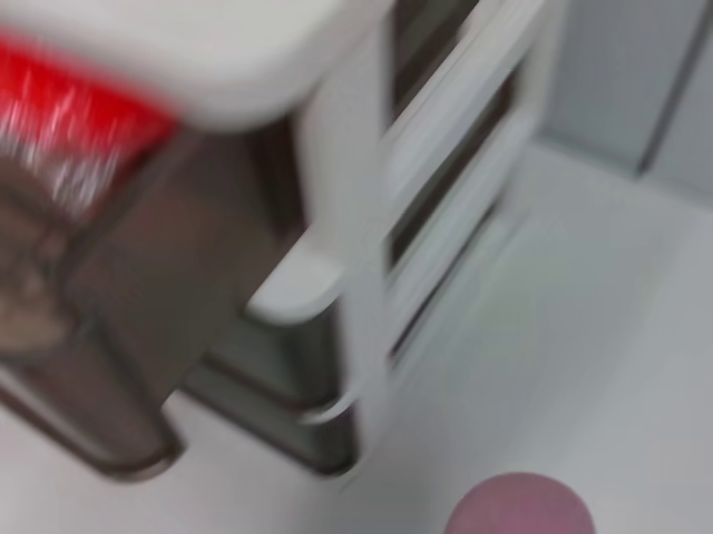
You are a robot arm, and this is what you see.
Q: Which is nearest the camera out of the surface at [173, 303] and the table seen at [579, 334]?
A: surface at [173, 303]
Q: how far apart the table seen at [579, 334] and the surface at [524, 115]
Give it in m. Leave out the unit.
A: 0.142
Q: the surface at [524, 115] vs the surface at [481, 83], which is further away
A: surface at [524, 115]
